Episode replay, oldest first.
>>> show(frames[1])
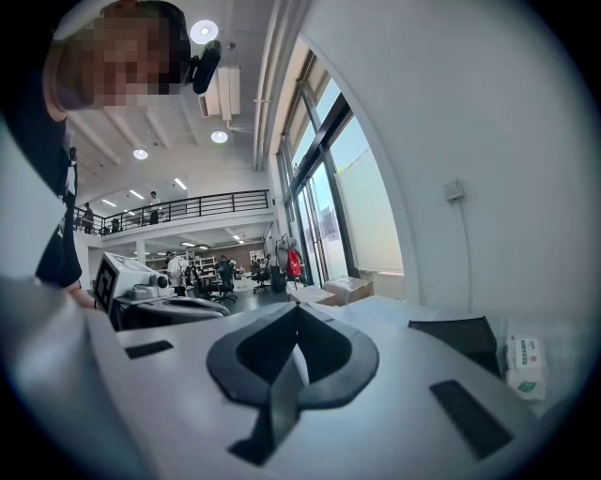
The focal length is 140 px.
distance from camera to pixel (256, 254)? 5.21m
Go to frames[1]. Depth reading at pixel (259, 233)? 5.16m
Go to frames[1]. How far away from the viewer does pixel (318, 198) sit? 2.41m
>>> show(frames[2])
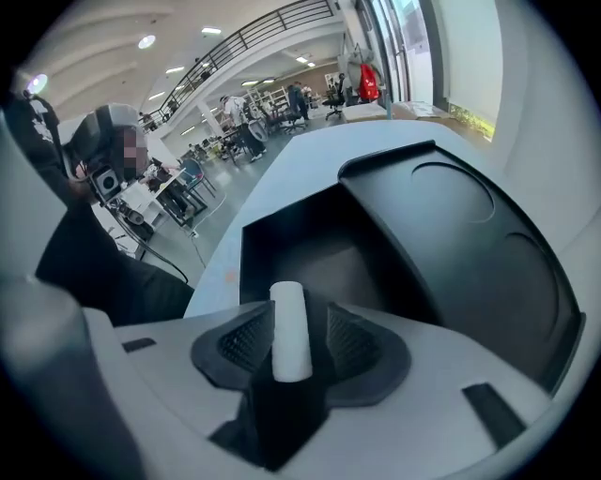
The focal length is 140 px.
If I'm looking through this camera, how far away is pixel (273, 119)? 3.39m
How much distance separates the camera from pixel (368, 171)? 0.13m
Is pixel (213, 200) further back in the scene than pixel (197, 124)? No
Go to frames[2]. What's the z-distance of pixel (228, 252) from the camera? 0.24m
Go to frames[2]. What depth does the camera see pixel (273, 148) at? 2.80m
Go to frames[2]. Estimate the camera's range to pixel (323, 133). 0.46m
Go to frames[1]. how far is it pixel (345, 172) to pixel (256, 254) 4.46m
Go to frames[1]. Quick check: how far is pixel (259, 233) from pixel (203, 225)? 2.01m
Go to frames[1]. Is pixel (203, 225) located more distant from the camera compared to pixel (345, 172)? Yes
